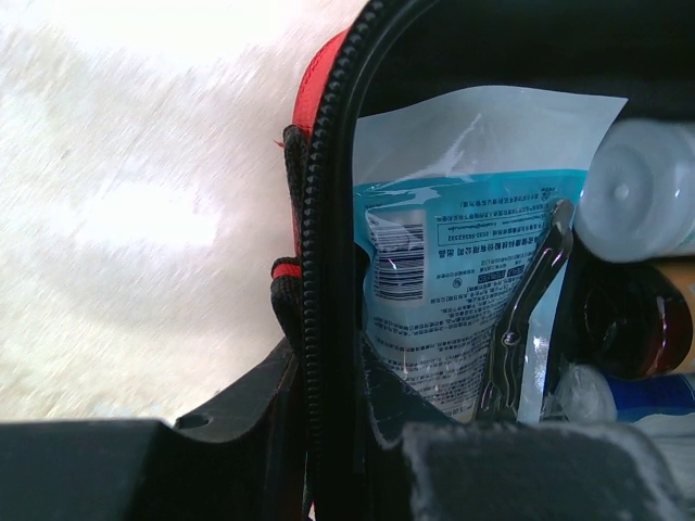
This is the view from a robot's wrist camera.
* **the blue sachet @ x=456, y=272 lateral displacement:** Right 1.7 inches.
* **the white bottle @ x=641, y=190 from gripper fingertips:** 4.6 inches.
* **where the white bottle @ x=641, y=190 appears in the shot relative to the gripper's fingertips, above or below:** Above.
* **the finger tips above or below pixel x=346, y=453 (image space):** Above.
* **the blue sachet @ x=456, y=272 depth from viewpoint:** 5.7 inches.
